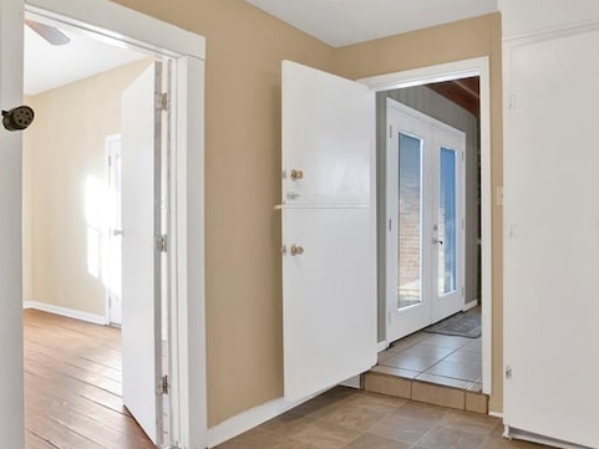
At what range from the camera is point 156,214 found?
252cm

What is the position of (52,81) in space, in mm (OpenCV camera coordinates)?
(-2769, -1611, 5559)

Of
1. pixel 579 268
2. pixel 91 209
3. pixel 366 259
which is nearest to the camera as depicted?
pixel 579 268

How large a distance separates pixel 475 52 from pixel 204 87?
5.36 ft

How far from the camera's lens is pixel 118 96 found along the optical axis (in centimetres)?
510

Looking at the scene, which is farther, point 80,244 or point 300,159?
point 80,244

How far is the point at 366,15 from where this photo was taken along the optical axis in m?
2.91

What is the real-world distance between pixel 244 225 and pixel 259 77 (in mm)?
876

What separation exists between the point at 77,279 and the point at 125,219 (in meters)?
3.24

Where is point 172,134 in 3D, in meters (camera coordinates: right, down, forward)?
(-0.63, -0.45, 2.44)

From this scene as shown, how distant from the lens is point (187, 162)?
2386 mm

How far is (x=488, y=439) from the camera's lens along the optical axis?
246 centimetres

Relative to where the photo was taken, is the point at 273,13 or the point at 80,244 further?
the point at 80,244

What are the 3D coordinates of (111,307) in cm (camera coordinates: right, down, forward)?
(-202, 90, 523)

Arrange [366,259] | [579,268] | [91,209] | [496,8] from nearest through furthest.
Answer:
[579,268]
[496,8]
[366,259]
[91,209]

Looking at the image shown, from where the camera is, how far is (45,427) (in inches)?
107

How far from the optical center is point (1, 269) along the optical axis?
5.71 ft

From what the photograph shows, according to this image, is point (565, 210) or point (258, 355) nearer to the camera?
point (565, 210)

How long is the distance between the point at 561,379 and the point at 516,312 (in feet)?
1.24

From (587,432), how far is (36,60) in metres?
5.33

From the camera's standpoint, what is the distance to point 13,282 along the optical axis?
1773 mm

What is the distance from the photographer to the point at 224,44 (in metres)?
2.62

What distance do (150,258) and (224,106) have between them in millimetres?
902
